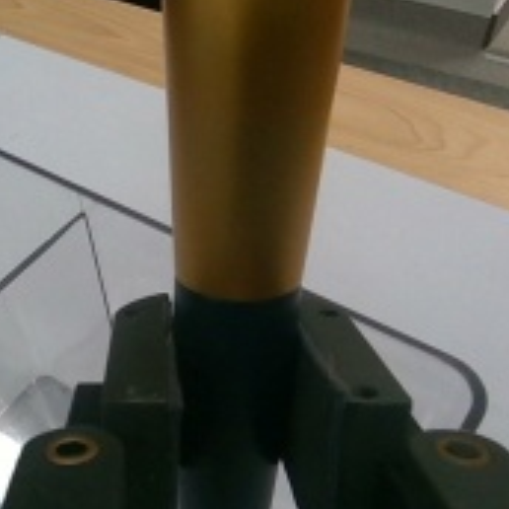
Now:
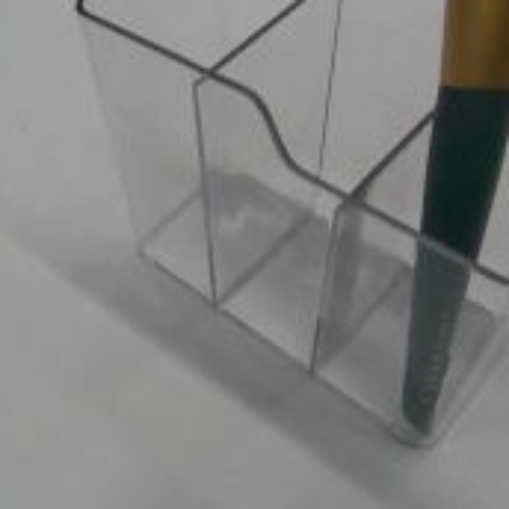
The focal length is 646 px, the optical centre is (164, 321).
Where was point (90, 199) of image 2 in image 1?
out of view
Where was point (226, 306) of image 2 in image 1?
out of view
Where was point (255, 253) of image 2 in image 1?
out of view
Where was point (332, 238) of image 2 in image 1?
out of view
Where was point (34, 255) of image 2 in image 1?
out of view
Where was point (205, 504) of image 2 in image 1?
out of view
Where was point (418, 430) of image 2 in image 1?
out of view
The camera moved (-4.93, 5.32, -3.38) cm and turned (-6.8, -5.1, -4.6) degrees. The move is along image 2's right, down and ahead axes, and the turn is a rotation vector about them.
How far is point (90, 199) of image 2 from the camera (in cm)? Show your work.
Match in image 1: out of view, so can't triangulate
Estimated depth ≈ 26.6 cm
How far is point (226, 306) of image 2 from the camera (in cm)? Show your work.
Match in image 1: out of view, so can't triangulate
Estimated depth ≈ 22.7 cm
